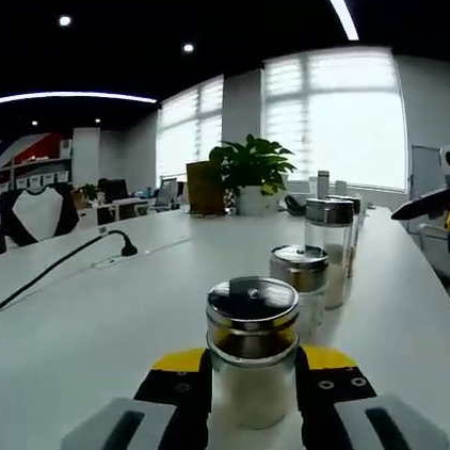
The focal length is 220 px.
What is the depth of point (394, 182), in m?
1.959
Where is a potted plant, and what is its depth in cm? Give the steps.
Location: (254, 167)
Opposite edges: (225, 189), (286, 158)
Apparent size = √((286 − 225)² + (189 − 158)²) = 68 px
Real size ≈ 30.0 cm
Depth = focal length × real size ÷ apparent size = 220 × 30.0 ÷ 68 = 97.1 cm
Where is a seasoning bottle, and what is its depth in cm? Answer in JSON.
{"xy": [299, 266], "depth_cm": 14.4}
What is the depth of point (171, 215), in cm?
101.6
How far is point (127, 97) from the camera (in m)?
2.628
